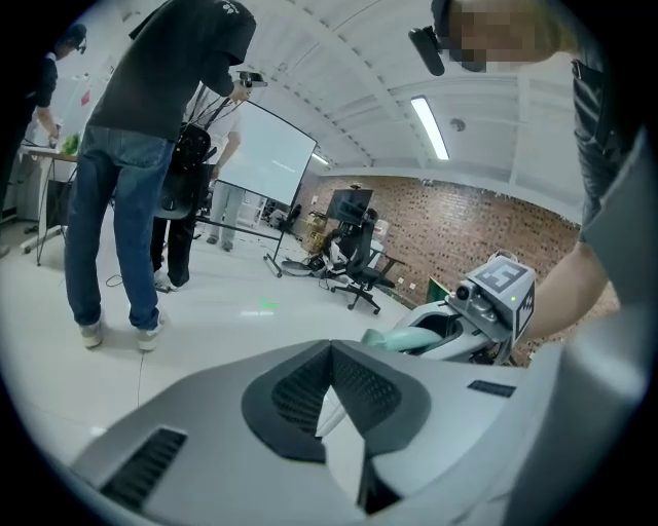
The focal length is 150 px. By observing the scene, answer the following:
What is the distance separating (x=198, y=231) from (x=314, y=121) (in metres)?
3.603

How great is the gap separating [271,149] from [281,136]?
0.228 meters

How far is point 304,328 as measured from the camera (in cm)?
133.7

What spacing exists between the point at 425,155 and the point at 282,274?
3977 millimetres

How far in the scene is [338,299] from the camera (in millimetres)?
2213

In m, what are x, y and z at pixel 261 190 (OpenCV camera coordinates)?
(-0.903, -0.859, 1.797)

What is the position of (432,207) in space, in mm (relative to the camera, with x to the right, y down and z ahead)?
(2246, -1136, 3043)

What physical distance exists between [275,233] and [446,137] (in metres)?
5.446

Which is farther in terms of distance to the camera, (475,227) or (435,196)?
(435,196)

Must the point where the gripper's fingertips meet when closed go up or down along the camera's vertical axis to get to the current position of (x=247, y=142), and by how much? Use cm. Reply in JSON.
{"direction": "up", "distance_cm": 144.1}

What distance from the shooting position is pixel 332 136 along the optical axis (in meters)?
3.566

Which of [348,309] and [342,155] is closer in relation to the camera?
[348,309]

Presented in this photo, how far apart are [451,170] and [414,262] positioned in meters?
2.351

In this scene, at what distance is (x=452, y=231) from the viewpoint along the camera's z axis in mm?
2708

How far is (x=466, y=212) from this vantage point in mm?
2530

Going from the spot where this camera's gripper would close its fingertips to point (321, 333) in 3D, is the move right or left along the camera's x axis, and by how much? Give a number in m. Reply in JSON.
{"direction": "left", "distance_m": 0.110}

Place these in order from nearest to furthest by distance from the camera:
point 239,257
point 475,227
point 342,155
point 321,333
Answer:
point 321,333 < point 239,257 < point 475,227 < point 342,155

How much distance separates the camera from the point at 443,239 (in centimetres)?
282.6

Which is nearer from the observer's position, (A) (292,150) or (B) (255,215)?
(A) (292,150)

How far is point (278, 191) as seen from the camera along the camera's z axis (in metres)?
1.923

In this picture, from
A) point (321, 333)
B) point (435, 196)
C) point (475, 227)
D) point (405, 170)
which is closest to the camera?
point (321, 333)

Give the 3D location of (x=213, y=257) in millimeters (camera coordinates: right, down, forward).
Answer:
(-1575, -1, 1764)

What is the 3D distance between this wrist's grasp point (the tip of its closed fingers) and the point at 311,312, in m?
1.621

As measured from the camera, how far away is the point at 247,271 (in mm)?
1843

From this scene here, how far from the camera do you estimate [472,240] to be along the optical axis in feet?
7.942

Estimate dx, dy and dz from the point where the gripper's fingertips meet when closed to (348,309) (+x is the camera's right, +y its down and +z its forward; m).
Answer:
(0.204, 0.650, 1.902)

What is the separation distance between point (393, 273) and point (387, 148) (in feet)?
10.706
